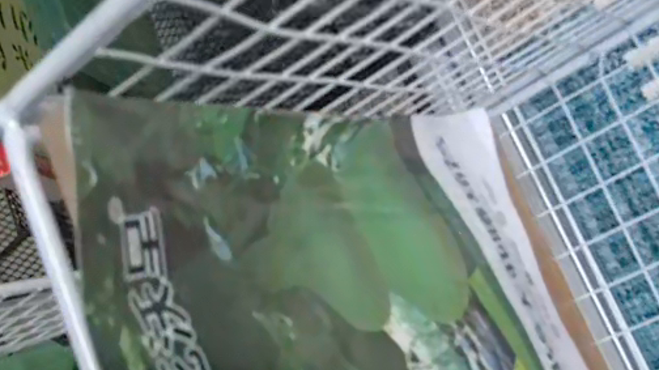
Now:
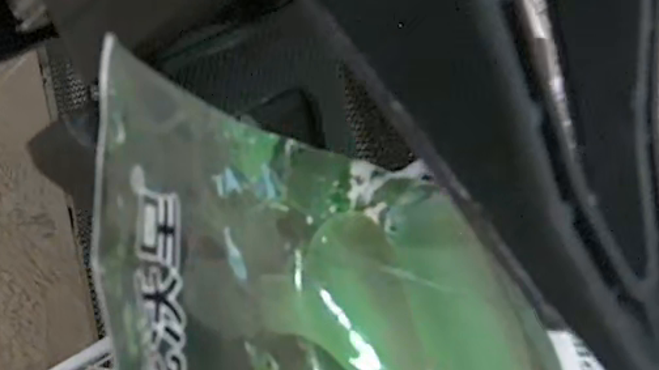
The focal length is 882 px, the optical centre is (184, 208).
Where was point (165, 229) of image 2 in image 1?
moved
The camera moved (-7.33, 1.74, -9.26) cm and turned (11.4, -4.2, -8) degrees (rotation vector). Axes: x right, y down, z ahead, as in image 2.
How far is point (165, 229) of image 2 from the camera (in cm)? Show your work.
In image 1: it moved, so can't triangulate
Depth ≈ 11.4 cm
